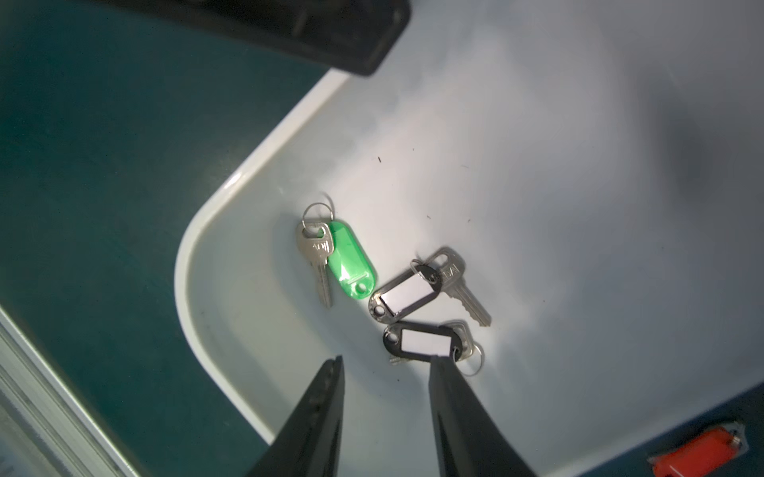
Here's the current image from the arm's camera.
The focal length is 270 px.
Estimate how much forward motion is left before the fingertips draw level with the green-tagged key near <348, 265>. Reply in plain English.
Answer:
To be level with the green-tagged key near <348, 265>, the gripper must still advance 7.4 cm.
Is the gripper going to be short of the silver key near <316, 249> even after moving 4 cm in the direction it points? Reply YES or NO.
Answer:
YES.
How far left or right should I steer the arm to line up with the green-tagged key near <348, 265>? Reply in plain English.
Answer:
Taken left-right from the claw, the green-tagged key near <348, 265> is located 2.4 cm to the left.
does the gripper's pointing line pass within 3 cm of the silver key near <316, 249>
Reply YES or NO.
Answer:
NO.
